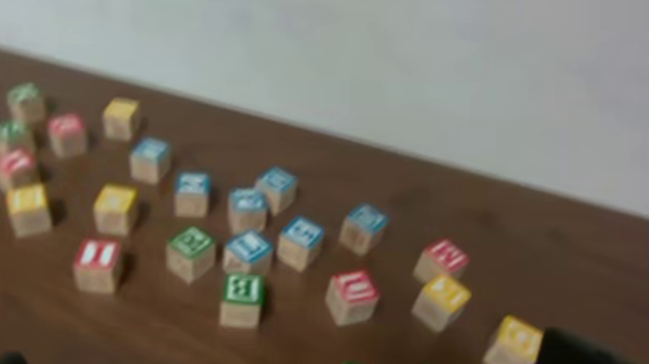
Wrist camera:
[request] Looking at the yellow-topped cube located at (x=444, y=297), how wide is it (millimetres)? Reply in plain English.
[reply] That'd be about 45 mm.
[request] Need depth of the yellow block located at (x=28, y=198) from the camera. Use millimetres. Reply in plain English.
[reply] About 436 mm.
